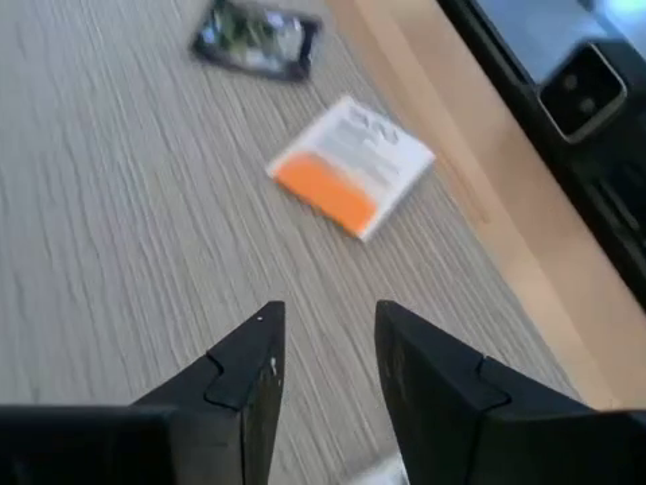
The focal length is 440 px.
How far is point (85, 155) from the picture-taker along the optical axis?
0.700 feet

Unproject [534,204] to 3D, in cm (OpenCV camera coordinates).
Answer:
(11.9, -2.2, 25.4)

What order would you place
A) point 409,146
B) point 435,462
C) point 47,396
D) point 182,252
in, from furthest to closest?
point 409,146 > point 182,252 > point 47,396 > point 435,462

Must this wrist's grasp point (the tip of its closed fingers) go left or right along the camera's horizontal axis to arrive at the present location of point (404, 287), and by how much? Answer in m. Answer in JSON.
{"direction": "right", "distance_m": 0.036}

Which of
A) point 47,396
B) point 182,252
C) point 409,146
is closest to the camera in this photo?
point 47,396

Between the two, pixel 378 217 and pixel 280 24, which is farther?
pixel 280 24

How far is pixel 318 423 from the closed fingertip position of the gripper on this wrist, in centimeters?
8.4

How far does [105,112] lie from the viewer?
22.9 centimetres

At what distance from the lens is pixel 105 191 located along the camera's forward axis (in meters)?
0.206

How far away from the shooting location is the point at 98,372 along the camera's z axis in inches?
6.60

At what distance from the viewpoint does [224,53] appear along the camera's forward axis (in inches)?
10.30

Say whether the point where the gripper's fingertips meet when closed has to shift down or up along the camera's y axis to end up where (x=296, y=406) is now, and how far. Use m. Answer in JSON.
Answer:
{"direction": "down", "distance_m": 0.046}

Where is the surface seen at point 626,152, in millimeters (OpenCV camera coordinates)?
(167, -49, 251)

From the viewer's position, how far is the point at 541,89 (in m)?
0.275

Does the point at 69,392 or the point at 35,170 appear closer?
the point at 69,392

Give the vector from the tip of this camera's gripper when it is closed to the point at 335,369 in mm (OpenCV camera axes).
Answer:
(3, 34, 77)

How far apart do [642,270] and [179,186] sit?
0.248 meters

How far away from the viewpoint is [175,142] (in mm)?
228

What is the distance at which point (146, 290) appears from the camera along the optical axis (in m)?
0.187

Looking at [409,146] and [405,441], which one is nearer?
[405,441]

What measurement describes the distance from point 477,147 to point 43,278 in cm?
24.0

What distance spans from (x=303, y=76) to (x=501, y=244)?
14.9 cm

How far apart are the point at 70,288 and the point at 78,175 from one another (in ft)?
0.199

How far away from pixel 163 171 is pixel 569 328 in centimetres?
21.6

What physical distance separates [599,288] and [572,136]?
91 millimetres

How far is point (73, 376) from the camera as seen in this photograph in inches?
6.50

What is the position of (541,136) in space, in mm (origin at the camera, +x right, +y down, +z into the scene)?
(135, -65, 279)
